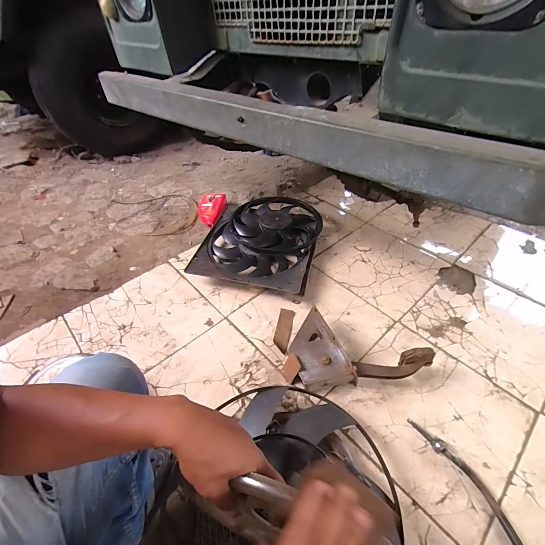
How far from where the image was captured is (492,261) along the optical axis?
3.687ft

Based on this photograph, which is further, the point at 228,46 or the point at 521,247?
the point at 521,247

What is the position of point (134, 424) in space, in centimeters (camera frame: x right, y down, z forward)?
(-13.7, 15.1, 29.6)

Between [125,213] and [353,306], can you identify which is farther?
[125,213]

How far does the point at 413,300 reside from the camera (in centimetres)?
103.6

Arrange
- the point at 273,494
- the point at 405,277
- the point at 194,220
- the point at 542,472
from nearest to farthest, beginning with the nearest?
the point at 273,494, the point at 542,472, the point at 405,277, the point at 194,220

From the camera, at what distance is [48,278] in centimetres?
103.1

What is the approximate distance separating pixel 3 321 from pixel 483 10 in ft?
4.431

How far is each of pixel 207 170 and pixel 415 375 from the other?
1481 mm

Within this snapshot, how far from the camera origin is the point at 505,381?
32.12 inches

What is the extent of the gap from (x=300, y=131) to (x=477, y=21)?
1.143 feet

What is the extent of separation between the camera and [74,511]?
1.120 ft

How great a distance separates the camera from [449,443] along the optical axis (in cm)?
72.0

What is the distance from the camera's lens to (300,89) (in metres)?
0.980

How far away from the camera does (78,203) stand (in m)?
1.343

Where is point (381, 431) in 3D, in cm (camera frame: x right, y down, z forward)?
(27.1, 39.7, 74.1)

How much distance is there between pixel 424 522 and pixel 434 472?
10.2 centimetres

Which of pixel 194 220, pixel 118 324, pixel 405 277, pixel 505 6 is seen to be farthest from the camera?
pixel 194 220

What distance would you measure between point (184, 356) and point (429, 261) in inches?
37.76

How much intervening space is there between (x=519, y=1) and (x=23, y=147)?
212.3cm

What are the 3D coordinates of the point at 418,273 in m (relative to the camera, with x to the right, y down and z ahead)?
(0.549, 0.002, 1.123)

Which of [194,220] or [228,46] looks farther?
[194,220]

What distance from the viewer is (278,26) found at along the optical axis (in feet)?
2.610
